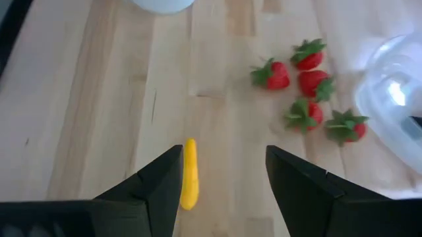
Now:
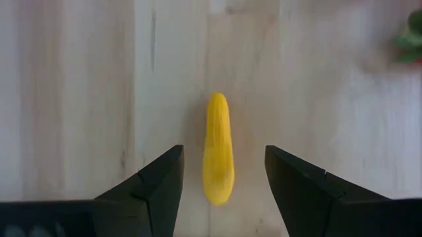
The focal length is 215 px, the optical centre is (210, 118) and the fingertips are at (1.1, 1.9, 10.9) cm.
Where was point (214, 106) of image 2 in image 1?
[188, 145]
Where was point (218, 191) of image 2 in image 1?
[188, 198]
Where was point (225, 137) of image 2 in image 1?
[194, 164]
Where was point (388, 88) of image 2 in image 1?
[287, 142]
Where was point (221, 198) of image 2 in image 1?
[189, 204]
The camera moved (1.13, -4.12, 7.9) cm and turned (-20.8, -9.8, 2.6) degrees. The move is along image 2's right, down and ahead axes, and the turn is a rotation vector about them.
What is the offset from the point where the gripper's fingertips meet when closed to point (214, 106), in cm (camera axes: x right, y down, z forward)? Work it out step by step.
In image 1: (188, 145)
Lens distortion: small
With the camera's turn undone = (188, 145) rotated by (20.8, 9.8, -2.6) degrees = (225, 66)
Shift in y = 66 − 106 = -40 px
Pixels from centre = 66 − 118 = -52 px
Depth = (focal length × move down − pixels from centre × move ahead) / shift = (215 × (-4.12) − (-52) × 7.9) / (-40) = (-885.8 − (-410.8)) / (-40) = -475 / (-40) = 11.9 cm
Right of the camera = (x − centre x) × depth / focal length = (214 − 210) × 11.9 / 215 = 0.2 cm
Down from the camera = (y − centre y) × depth / focal length = (106 − 118) × 11.9 / 215 = -0.7 cm
Offset = (right, down, depth) − fingertips = (0.2, -0.7, 11.9) − (1.1, 1.9, 10.9) = (-0.9, -2.6, 1.0) cm
Between the fingers? no
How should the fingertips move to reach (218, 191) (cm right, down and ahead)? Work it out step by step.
In image 1: (188, 198)
Lens distortion: small
With the camera's turn undone = (188, 198) rotated by (20.8, 9.8, -2.6) degrees = (227, 116)
Shift in y = 116 − 191 = -75 px
Pixels from centre = 116 − 118 = -2 px
Depth = (focal length × move down − pixels from centre × move ahead) / shift = (215 × (-4.12) − (-2) × 7.9) / (-75) = (-885.8 − (-15.8)) / (-75) = -870 / (-75) = 11.6 cm
Right of the camera = (x − centre x) × depth / focal length = (218 − 210) × 11.6 / 215 = 0.4 cm
Down from the camera = (y − centre y) × depth / focal length = (191 − 118) × 11.6 / 215 = 3.9 cm
Offset = (right, down, depth) − fingertips = (0.4, 3.9, 11.6) − (1.1, 1.9, 10.9) = (-0.7, 2.0, 0.7) cm
Between the fingers? no
